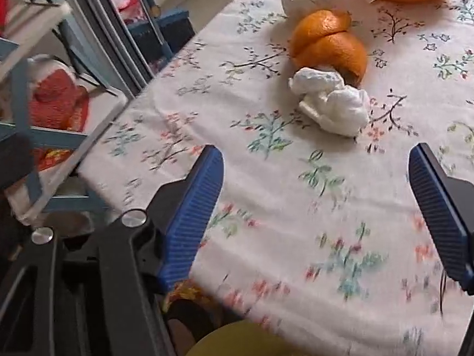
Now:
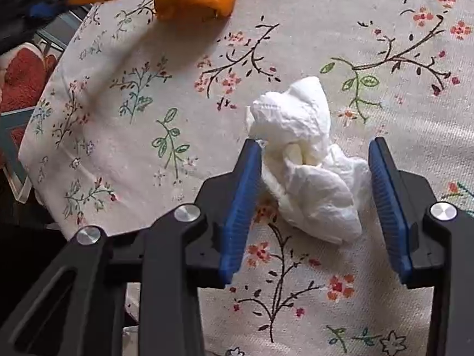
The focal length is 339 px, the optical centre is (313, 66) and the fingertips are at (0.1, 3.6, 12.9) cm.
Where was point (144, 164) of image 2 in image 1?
[291, 193]
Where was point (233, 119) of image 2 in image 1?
[384, 160]
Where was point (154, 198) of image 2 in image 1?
[310, 222]
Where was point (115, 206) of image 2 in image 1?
[255, 231]
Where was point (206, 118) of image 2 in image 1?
[357, 159]
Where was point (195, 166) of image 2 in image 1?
[353, 195]
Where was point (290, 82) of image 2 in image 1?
[427, 136]
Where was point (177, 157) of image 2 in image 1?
[333, 188]
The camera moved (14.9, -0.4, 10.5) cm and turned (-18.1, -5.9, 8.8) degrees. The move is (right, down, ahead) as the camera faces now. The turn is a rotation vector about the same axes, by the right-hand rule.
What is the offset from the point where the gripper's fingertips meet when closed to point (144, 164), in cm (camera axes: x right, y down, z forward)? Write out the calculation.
Same point in image 1: (291, 193)
Lens distortion: too large to triangulate
Depth by eye ~ 15.8 cm
Right of the camera ~ -9.0 cm
Down from the camera ~ 5.2 cm
From the fingertips = (right, down, depth) - fingertips = (-9.0, 5.2, 15.8) - (0.1, 3.6, 12.9) = (-9.1, 1.6, 2.9) cm
Between the fingers? no
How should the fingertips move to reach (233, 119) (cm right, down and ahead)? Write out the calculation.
Same point in image 1: (384, 160)
Lens distortion: too large to triangulate
Depth by eye ~ 15.3 cm
Right of the camera = (x - centre x) * depth / focal length = (233 - 313) * 15.3 / 339 = -3.6 cm
Down from the camera = (y - centre y) * depth / focal length = (119 - 66) * 15.3 / 339 = 2.4 cm
From the fingertips = (right, down, depth) - fingertips = (-3.6, 2.4, 15.3) - (0.1, 3.6, 12.9) = (-3.7, -1.2, 2.4) cm
Between the fingers? no
